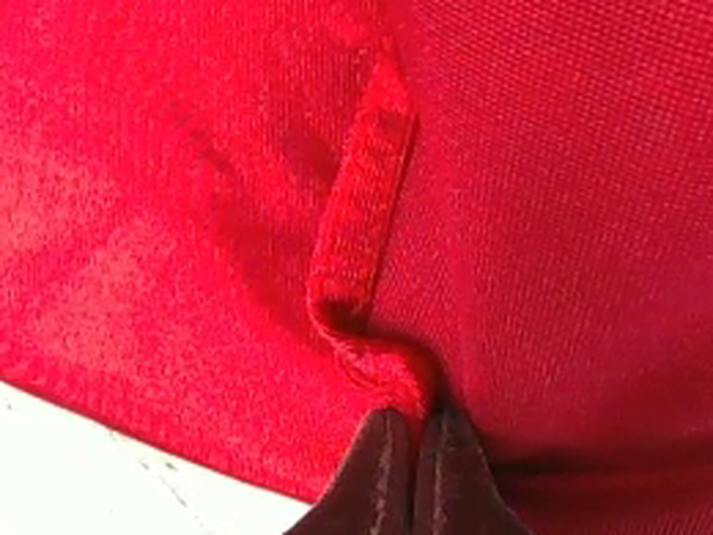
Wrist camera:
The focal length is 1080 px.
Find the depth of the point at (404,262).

Estimated at 13.0 cm.

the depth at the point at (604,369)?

About 11.1 cm.

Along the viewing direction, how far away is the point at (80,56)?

Approximately 14.7 cm.

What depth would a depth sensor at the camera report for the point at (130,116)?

14.7 cm or so.

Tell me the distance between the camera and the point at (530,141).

It's about 10.1 cm away.

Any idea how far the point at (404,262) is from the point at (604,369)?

It's about 3.0 cm.

